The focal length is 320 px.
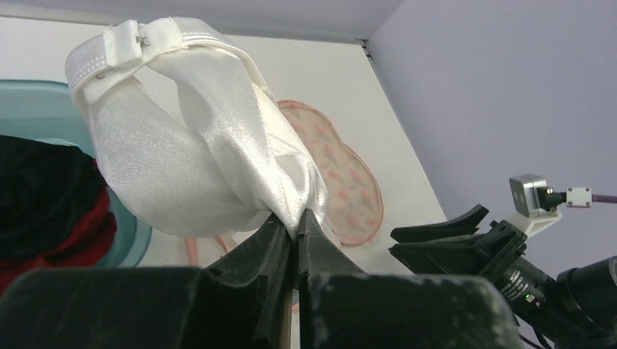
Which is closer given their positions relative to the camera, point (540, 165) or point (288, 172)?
point (288, 172)

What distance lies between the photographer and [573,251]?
2.021 ft

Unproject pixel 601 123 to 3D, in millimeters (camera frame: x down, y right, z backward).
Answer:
(-96, 520, -549)

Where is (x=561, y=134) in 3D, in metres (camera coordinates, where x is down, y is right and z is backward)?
(-0.084, 0.488, -0.596)

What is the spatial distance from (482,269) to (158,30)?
1.106ft

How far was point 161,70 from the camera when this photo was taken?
145 mm

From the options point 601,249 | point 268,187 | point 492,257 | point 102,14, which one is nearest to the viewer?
point 268,187

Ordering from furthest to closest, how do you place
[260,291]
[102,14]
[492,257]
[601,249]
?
[601,249] > [102,14] > [492,257] > [260,291]

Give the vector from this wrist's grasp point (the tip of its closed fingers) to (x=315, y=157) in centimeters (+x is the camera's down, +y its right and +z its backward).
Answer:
(-5.8, 2.2, -46.6)

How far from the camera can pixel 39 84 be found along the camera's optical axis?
1.141ft

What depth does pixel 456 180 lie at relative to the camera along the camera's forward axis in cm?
77.4

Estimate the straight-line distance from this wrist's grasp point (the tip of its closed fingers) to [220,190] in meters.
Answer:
0.037

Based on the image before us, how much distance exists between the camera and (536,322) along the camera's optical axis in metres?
0.327

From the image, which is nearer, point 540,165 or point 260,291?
point 260,291

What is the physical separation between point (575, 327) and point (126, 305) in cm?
41.9

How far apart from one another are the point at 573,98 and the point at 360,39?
1.711 ft

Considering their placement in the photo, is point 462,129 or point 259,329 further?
point 462,129

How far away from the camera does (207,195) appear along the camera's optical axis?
0.487 feet

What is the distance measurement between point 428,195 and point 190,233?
68.7 cm

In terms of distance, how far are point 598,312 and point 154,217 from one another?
0.380 meters

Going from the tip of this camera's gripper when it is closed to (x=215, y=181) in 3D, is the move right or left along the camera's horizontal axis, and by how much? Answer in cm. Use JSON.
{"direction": "left", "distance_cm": 3.7}

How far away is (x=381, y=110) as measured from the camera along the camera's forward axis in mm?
783

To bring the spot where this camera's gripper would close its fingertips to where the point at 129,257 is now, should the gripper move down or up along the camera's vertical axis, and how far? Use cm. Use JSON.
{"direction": "down", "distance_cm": 6.6}

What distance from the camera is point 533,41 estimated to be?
1.975ft

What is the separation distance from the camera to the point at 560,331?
0.317 metres

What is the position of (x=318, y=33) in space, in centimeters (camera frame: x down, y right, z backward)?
(-36.3, 2.9, -78.7)

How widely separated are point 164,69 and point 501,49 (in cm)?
72.1
